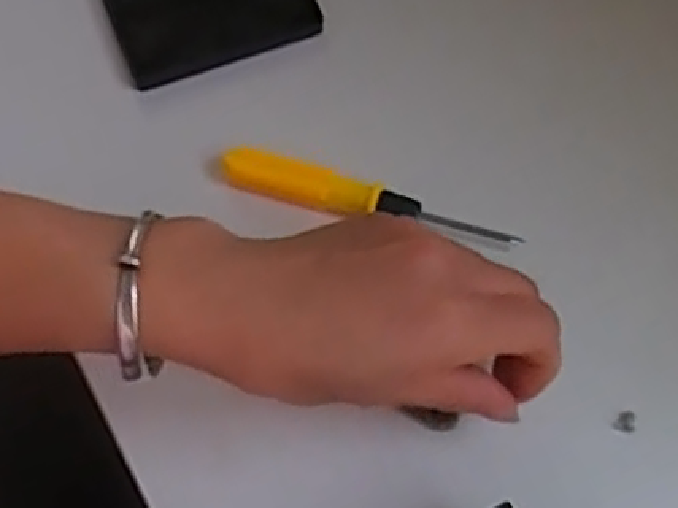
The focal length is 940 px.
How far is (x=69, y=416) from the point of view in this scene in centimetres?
67.2

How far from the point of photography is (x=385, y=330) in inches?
12.23

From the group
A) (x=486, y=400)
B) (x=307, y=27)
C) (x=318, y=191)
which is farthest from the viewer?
(x=307, y=27)

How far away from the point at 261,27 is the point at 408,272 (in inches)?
7.91

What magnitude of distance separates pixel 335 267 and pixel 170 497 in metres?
0.125

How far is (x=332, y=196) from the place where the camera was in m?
0.414

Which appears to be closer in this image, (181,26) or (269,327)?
(269,327)

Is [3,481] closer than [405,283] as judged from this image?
No

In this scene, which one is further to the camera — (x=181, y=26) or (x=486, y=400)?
(x=181, y=26)

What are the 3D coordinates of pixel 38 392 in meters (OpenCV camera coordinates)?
(-0.212, 0.098, 0.667)

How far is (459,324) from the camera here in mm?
313

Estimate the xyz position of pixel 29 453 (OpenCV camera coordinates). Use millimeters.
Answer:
(-217, 140, 664)

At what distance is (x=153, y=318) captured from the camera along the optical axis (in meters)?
0.319

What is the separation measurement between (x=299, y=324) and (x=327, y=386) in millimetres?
30

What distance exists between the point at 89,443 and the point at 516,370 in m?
0.410

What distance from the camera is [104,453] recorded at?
676mm

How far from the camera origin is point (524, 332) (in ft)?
1.078

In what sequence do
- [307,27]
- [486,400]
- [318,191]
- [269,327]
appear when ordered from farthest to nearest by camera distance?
[307,27], [318,191], [486,400], [269,327]

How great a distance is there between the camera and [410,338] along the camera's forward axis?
0.313m

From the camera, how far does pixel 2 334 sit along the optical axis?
0.335 meters

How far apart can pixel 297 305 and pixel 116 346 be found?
0.232 feet

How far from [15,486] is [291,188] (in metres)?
0.372

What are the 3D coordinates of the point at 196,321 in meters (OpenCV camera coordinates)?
(-0.048, 0.023, 0.315)
